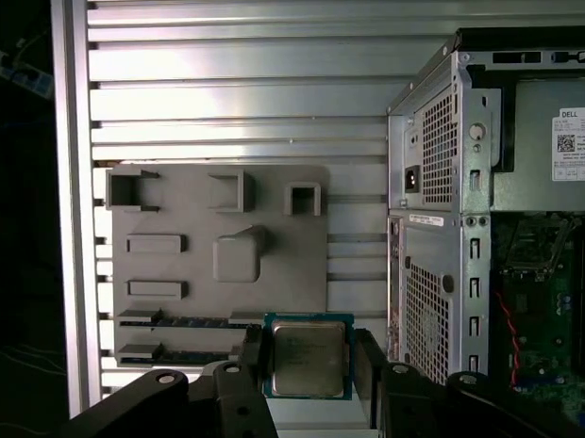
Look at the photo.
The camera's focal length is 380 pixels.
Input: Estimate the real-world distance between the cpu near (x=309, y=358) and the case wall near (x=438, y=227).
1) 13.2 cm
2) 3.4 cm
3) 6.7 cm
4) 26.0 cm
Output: 1
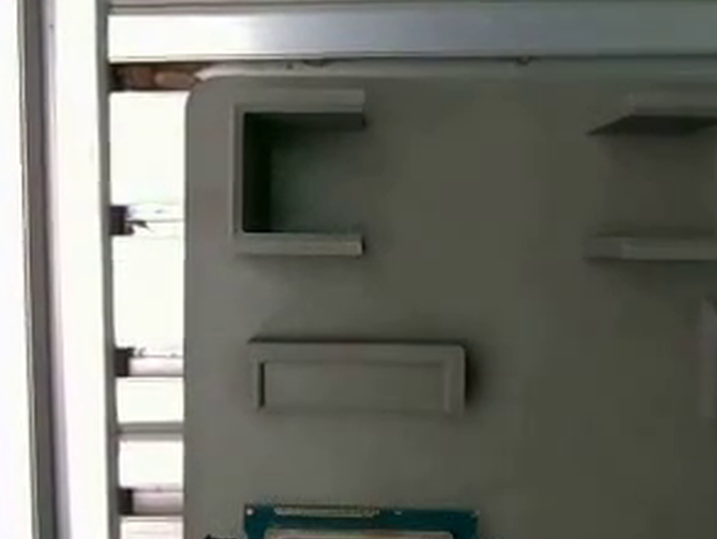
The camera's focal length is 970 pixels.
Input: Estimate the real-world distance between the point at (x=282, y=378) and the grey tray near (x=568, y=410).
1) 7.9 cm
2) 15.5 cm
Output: 1
